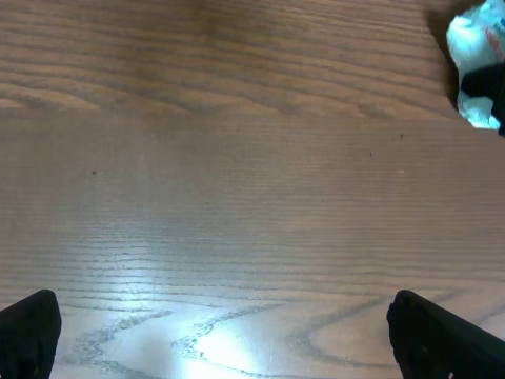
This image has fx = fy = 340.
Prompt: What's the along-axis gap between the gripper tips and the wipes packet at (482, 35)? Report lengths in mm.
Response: The wipes packet at (482, 35): 267 millimetres.

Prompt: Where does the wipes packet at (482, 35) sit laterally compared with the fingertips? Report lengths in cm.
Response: About 23.7 centimetres right, I think.

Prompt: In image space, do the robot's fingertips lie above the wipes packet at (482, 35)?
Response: No.

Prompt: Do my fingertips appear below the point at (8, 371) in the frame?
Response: No.

